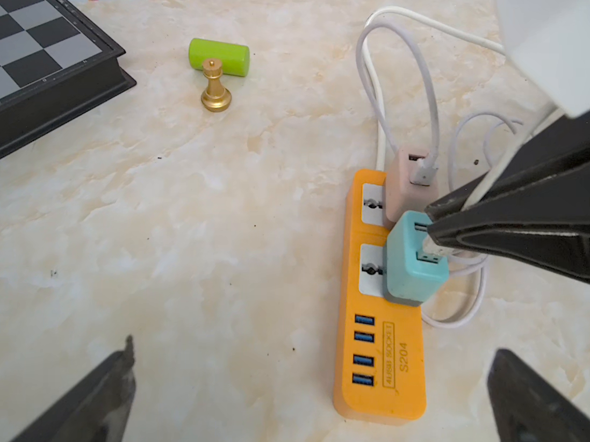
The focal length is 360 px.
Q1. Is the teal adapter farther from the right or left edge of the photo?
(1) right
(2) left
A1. 2

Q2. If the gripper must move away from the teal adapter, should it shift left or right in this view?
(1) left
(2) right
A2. 1

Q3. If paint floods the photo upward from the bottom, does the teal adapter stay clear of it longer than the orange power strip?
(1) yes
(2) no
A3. 1

